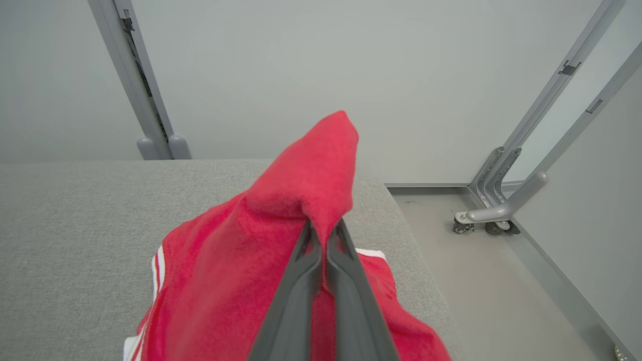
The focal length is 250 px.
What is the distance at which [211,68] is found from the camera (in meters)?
0.529

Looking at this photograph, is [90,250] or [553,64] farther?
[553,64]

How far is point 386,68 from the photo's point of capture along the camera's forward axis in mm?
587

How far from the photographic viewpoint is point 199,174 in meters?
0.344

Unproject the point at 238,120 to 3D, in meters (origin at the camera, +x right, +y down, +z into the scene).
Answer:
(-0.208, -0.149, 0.630)

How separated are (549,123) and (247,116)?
872 mm

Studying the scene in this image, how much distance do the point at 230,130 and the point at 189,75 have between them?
15.8cm

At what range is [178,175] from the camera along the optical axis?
33.6cm

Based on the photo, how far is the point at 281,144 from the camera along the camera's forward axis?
70.2cm

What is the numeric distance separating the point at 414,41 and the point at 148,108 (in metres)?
0.623

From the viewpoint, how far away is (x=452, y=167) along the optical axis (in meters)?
0.891

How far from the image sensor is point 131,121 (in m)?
0.570

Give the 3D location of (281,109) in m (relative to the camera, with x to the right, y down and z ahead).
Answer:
(-0.099, -0.177, 0.625)

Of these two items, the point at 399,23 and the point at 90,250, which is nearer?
the point at 90,250

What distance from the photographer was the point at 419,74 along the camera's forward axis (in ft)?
1.983

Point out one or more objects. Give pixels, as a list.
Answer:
- garment (301, 201)
- pale floor (501, 281)

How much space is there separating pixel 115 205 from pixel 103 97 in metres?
0.391

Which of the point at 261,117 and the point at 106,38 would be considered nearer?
the point at 106,38
